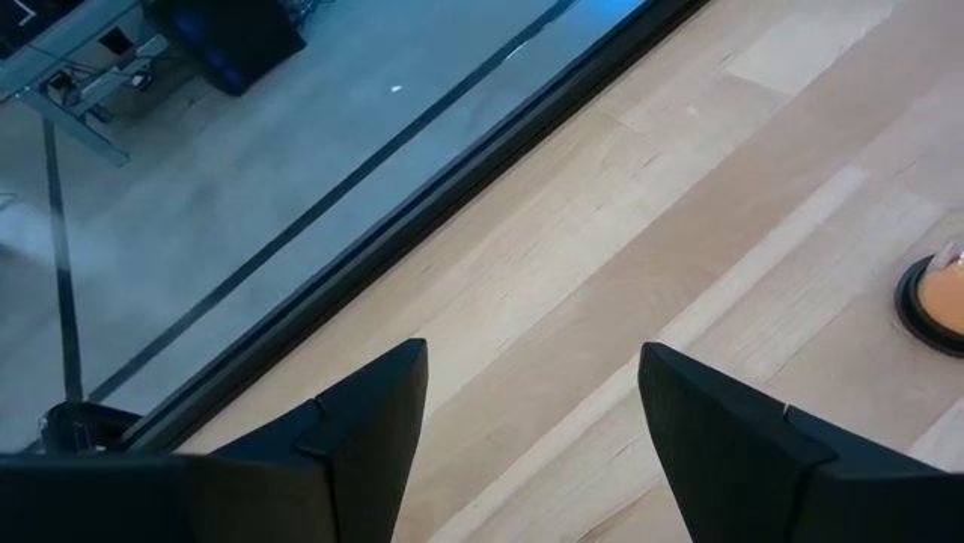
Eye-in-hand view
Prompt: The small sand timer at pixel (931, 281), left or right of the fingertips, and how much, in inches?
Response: Right by 6.9 inches

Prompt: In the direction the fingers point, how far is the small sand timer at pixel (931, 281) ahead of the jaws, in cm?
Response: About 9.3 centimeters

